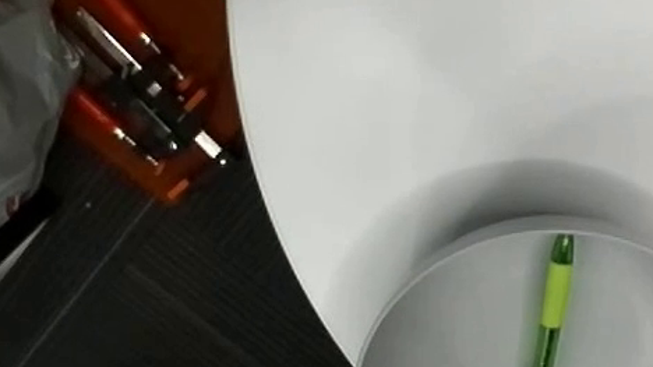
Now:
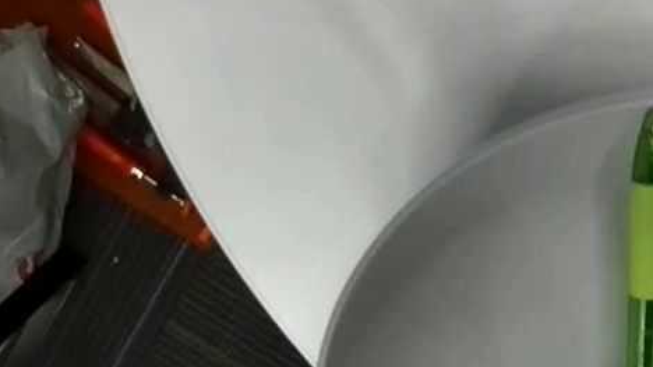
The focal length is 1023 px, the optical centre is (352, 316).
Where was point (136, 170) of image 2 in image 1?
[118, 130]
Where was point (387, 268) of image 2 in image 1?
[407, 299]
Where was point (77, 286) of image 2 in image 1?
[49, 225]
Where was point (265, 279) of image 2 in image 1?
[313, 285]
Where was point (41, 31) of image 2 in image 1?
out of view
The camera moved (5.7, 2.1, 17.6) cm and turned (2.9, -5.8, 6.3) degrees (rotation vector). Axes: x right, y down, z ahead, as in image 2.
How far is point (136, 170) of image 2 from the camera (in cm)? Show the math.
Match in image 1: (118, 130)
Lens distortion: small
With the camera's turn undone = (118, 130) rotated by (-2.9, 5.8, -6.3) degrees = (210, 206)
Shift in x = 210 - 136 = 74 px
Pixels from centre = 210 - 352 = -142 px
Depth = (focal length * move right - pixels from centre * move ahead) / shift = (1023 * 5.7 - (-142) * 17.6) / 74 = (5831.1 - (-2499.2)) / 74 = 8330.3 / 74 = 112.6 cm
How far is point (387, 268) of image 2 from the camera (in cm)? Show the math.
Match in image 1: (407, 299)
Lens distortion: small
With the camera's turn undone = (407, 299) rotated by (-2.9, 5.8, -6.3) degrees = (512, 339)
Shift in x = 512 - 387 = 125 px
Pixels from centre = 512 - 352 = 160 px
Depth = (focal length * move right - pixels from centre * move ahead) / shift = (1023 * 5.7 - 160 * 17.6) / 125 = (5831.1 - 2816) / 125 = 3015.1 / 125 = 24.1 cm
